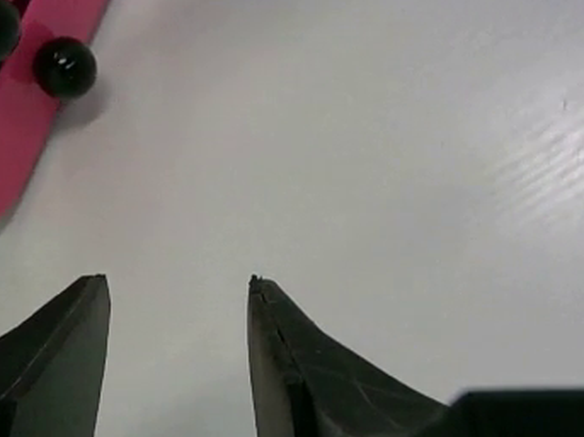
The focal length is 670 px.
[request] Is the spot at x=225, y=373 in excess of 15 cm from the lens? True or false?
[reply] true
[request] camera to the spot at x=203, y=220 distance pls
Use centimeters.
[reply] 32.7
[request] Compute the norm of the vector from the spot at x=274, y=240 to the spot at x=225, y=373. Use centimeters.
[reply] 6.8
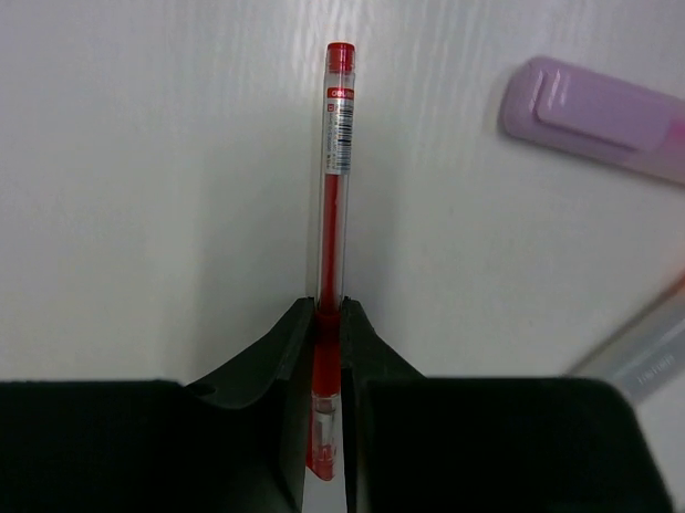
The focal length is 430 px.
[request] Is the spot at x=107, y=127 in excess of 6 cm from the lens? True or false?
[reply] true
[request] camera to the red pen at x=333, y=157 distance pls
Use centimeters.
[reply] 13.3
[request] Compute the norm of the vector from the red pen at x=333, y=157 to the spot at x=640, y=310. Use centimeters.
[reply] 12.5
